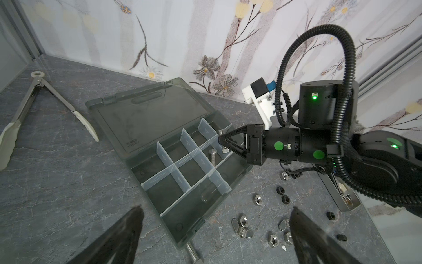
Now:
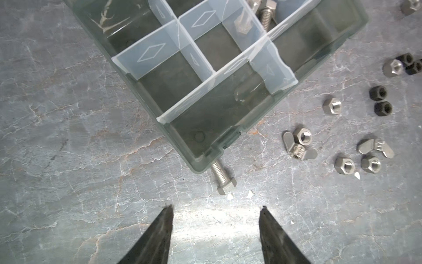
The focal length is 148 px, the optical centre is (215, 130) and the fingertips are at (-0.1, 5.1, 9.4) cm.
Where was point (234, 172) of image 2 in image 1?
[202, 254]
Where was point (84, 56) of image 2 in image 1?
[114, 179]
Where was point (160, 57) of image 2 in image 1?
[160, 178]
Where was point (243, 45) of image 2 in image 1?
[204, 169]
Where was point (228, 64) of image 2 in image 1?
[197, 182]
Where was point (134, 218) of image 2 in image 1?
out of view
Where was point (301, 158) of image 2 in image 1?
[244, 236]
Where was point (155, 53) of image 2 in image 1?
[159, 177]
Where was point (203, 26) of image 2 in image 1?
[184, 162]
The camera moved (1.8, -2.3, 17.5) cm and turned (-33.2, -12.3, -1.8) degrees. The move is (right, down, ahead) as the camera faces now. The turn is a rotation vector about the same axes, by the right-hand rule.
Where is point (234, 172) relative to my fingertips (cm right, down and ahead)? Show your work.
In image 1: (202, 254)
Lens distortion: small, but non-square pixels can throw off triangulation
Depth ≈ 21.1 cm
Right of the camera ≈ 2.7 cm
Down from the camera ≈ 5.7 cm
Offset = (right, down, depth) - fingertips = (2.7, 5.7, 21.1) - (-0.1, 5.1, 9.4) = (2.8, 0.6, 11.7) cm
Would the fingertips close on that exact spot? no
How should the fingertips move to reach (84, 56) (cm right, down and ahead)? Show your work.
In image 1: (114, 179)
Lens distortion: small
Without the rotation = (114, 179) rotated by (33.2, 12.3, 1.8) degrees = (156, 87)
Parallax in x = 156 - 84 = 72 px
Pixels from centre = 156 - 215 = -59 px
Depth = (focal length × move right - pixels from centre × move ahead) / parallax = (148 × 1.8 - (-59) × 17.5) / 72 = (266.4 - (-1032.5)) / 72 = 1298.9 / 72 = 18.0 cm
Right of the camera ≈ -16.1 cm
Down from the camera ≈ -8.5 cm
Offset = (right, down, depth) - fingertips = (-16.1, -8.5, 18.0) - (-0.1, 5.1, 9.4) = (-16.0, -13.6, 8.6) cm
Would the fingertips close on that exact spot? no
